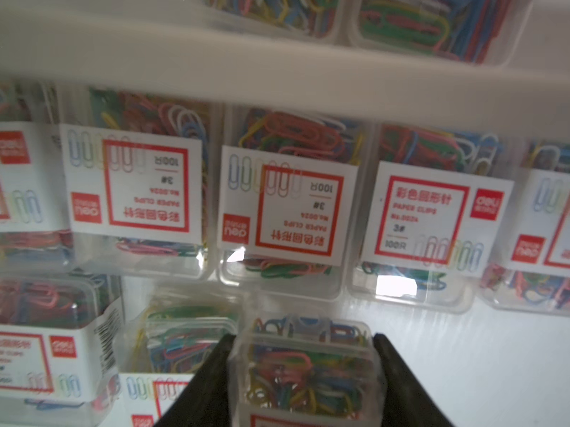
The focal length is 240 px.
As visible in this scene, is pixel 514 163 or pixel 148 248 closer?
pixel 514 163

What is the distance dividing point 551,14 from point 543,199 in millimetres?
65

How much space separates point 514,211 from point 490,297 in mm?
35

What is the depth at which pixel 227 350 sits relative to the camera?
8.5cm

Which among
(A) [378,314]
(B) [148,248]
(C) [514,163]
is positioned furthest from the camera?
(A) [378,314]

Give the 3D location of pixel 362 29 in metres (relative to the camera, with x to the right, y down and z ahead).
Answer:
(0.025, -0.055, 0.074)

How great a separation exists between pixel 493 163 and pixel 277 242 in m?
0.08

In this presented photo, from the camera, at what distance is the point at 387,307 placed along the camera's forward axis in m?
0.12

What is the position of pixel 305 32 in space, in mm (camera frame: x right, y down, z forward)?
(7, -56, 78)

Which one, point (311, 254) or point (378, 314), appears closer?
point (311, 254)

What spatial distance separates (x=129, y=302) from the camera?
12.3 cm

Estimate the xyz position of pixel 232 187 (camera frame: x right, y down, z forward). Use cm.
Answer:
(-1.8, -0.8, 8.4)

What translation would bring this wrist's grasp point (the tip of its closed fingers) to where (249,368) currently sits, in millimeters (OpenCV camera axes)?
(-19, -7, -22)

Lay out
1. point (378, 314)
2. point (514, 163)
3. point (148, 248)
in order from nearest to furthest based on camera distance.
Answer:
point (514, 163) → point (148, 248) → point (378, 314)

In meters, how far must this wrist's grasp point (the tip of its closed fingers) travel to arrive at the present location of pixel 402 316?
0.06

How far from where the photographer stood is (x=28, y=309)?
0.11 m

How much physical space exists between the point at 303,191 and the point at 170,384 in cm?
9.8

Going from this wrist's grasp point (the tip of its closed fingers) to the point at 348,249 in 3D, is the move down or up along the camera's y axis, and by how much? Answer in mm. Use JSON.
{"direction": "up", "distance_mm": 37}

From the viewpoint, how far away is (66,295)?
0.11 m

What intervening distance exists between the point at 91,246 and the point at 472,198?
142 mm

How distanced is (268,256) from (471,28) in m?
0.10

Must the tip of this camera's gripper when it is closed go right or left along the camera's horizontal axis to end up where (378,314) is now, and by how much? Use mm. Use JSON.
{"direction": "right", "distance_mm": 40}

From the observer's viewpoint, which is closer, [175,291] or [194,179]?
[194,179]

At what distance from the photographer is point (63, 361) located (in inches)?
4.29

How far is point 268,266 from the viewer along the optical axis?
0.319 ft

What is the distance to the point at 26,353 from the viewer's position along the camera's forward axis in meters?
0.11

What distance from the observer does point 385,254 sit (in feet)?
0.29
